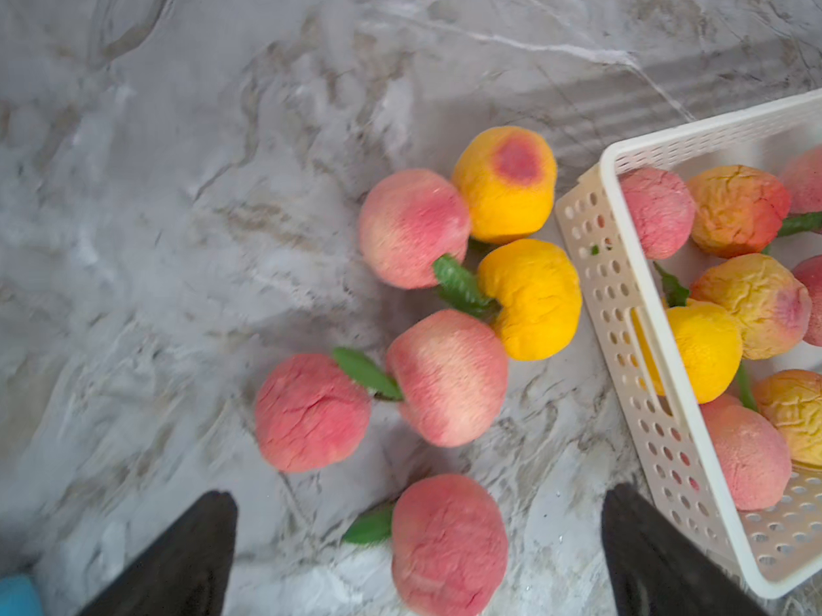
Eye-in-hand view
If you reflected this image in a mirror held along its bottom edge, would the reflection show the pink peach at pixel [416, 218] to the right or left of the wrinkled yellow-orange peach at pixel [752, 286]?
left
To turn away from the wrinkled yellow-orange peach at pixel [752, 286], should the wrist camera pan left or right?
left
